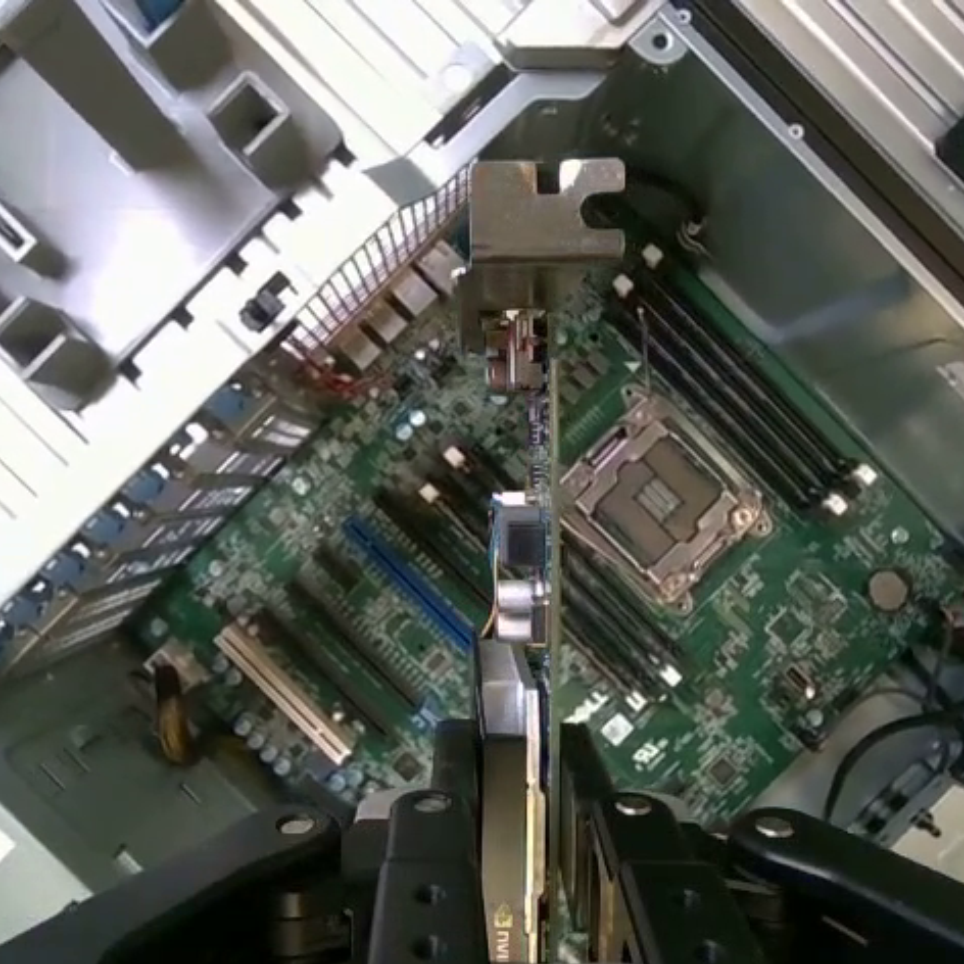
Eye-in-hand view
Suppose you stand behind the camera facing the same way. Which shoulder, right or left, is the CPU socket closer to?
right
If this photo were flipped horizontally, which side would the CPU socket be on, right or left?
left
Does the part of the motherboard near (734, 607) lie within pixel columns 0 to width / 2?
no
